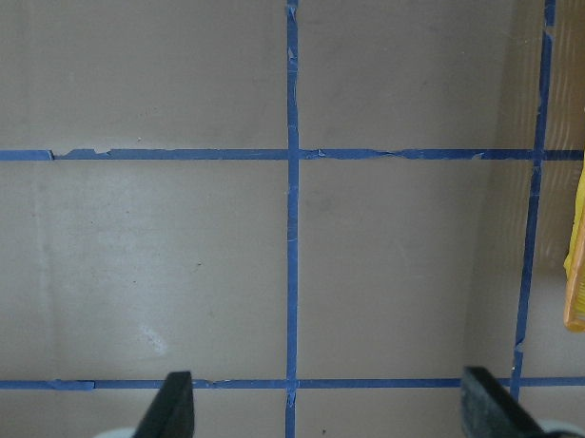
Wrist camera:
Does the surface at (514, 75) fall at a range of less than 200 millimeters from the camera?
no

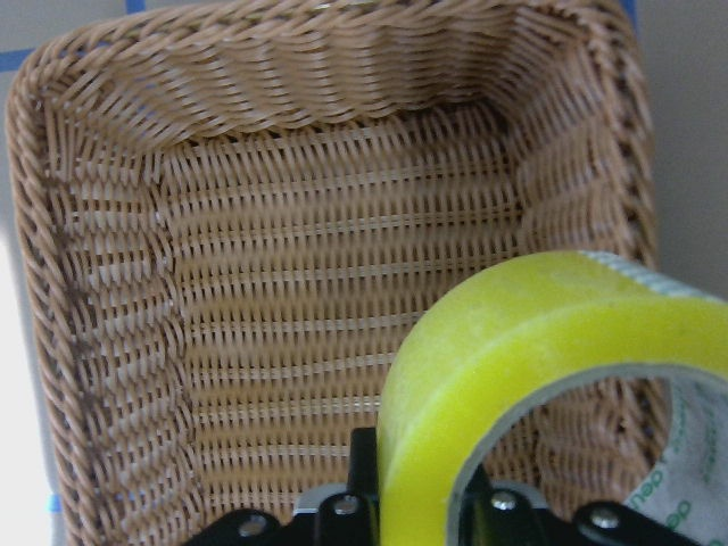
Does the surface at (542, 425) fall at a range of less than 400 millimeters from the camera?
yes

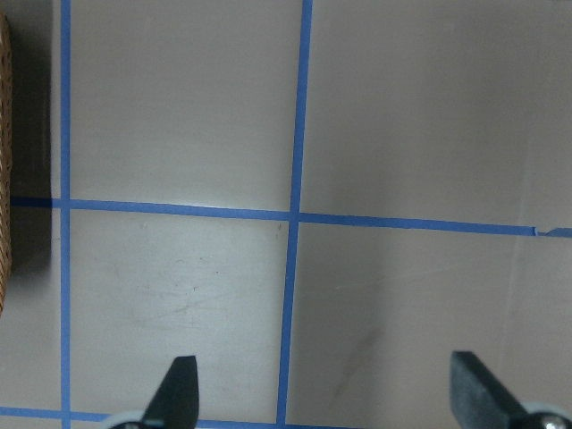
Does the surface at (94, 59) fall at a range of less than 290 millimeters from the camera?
no

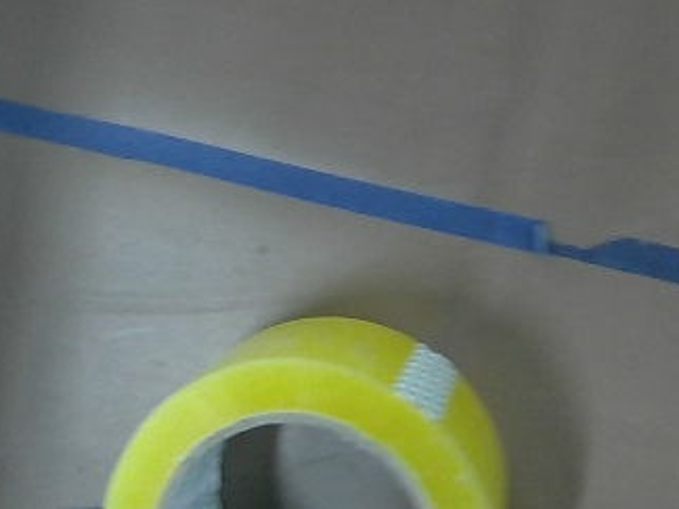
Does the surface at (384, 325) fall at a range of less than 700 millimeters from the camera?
yes

